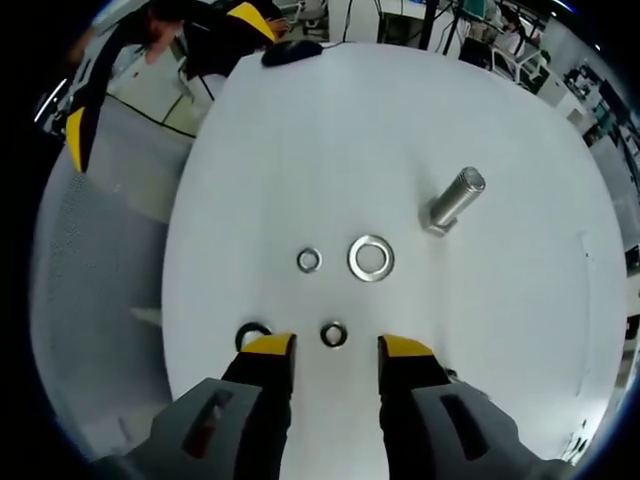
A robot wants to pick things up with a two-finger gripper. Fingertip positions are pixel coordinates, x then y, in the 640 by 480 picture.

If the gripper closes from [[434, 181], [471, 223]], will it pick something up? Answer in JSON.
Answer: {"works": true}

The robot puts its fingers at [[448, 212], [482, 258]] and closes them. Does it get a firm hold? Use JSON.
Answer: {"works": false, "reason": "finger_hits_object"}

